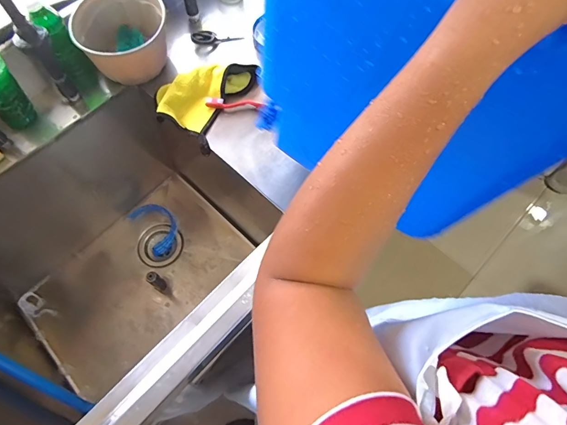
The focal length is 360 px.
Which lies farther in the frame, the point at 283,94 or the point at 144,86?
the point at 144,86

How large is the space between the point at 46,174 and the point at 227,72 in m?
0.518

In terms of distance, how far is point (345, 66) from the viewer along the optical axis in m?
0.330

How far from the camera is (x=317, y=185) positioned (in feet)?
0.795

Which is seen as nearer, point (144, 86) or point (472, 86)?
point (472, 86)

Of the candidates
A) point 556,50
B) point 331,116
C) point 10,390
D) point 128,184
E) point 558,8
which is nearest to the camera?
point 558,8

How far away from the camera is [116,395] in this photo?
462 millimetres

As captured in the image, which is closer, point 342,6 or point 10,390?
point 342,6

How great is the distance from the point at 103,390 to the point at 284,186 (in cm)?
59.7

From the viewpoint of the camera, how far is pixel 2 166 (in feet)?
2.032

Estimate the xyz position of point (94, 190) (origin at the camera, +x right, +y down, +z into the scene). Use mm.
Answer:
(-490, -56, 900)

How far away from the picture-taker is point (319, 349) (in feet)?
0.638

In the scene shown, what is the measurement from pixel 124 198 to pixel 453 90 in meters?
0.917

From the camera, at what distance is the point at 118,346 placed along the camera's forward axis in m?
0.807

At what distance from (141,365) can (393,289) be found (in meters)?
1.087

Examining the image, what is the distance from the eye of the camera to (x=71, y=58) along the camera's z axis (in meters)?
0.614

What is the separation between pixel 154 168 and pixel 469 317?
0.927 meters

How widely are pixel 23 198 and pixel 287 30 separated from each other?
2.545ft

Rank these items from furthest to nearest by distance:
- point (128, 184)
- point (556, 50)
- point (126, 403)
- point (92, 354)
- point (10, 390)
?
point (128, 184)
point (92, 354)
point (10, 390)
point (126, 403)
point (556, 50)

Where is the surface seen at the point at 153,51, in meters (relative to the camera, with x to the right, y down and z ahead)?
(-0.240, -0.299, 0.637)

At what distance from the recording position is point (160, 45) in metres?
0.654

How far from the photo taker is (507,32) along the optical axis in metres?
0.185

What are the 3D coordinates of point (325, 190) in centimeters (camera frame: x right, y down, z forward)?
(2.7, -1.5, 23.7)
